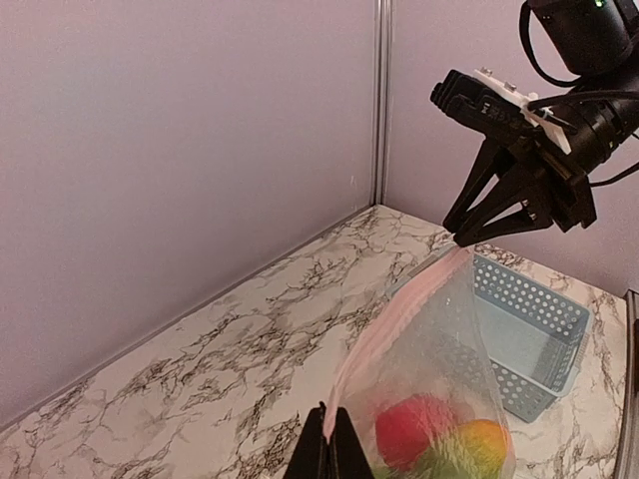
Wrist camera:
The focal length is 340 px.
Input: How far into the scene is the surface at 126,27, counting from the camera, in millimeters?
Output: Maybe 339 mm.
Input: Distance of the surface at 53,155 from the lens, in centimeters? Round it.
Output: About 33 cm from the camera.
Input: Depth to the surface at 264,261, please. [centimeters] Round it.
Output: It's 71 cm away.
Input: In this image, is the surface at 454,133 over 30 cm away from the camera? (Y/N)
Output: Y
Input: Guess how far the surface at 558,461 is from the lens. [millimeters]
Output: About 300 mm.
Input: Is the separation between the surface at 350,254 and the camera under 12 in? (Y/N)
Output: N
